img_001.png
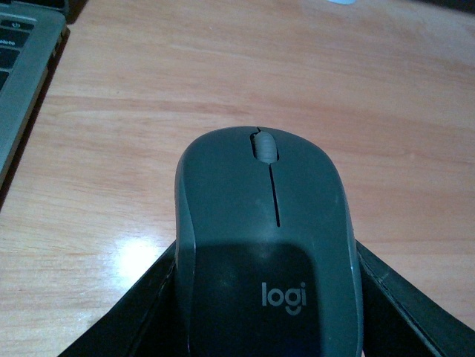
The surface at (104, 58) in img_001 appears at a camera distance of 0.201 m.
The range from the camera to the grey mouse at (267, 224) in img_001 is 0.079 m.
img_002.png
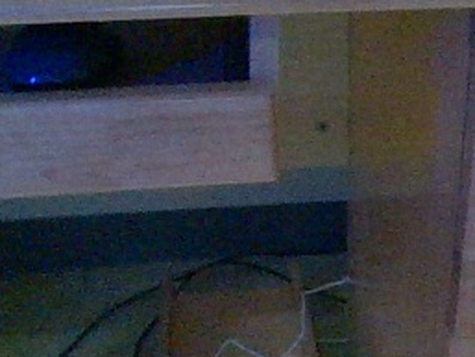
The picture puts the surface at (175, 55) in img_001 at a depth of 0.223 m.
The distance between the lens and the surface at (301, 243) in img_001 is 0.078 m.
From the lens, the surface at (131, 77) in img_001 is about 0.198 m away.
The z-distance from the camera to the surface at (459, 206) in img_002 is 0.409 m.
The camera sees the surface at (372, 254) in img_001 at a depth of 0.087 m.
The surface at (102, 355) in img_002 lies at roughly 1.392 m from the camera.
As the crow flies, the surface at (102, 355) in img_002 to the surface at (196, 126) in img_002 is 1.115 m.
